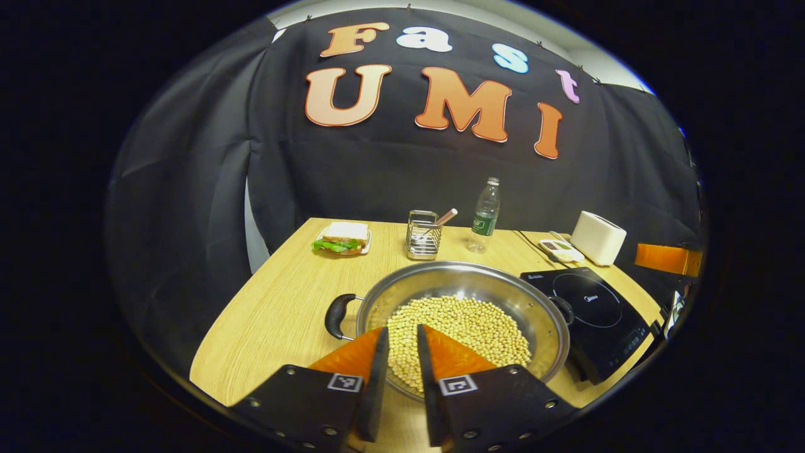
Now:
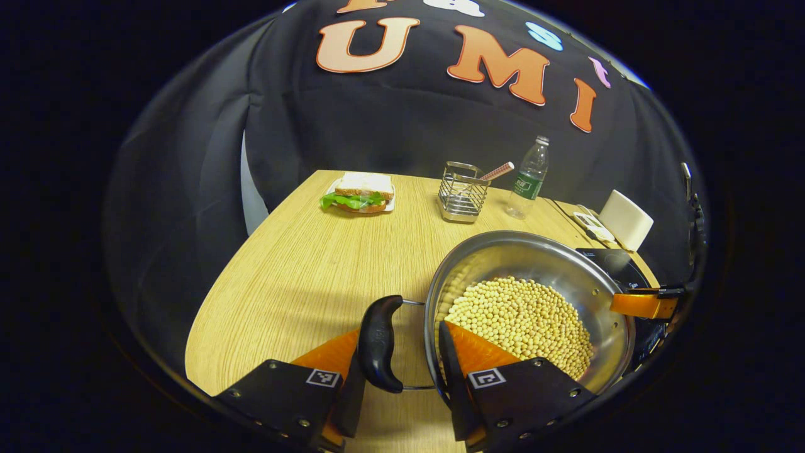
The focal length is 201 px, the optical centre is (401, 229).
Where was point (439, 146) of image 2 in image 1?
[410, 193]
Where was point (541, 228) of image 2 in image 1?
[500, 259]
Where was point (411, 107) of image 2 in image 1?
[386, 160]
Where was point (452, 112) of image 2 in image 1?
[421, 161]
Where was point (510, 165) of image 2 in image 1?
[454, 211]
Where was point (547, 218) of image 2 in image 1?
[510, 249]
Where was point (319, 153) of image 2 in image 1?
[311, 200]
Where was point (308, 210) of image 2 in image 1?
[302, 252]
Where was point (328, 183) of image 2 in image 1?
[318, 230]
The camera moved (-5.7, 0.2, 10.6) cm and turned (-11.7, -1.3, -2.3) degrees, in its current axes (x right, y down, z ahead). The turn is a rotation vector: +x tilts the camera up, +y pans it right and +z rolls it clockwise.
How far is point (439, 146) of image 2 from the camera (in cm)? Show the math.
Same point in image 1: (410, 193)
Lens distortion: too large to triangulate
Estimated depth ~ 59.4 cm
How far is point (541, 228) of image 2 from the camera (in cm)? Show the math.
Same point in image 1: (500, 259)
Lens distortion: too large to triangulate
Estimated depth ~ 40.8 cm
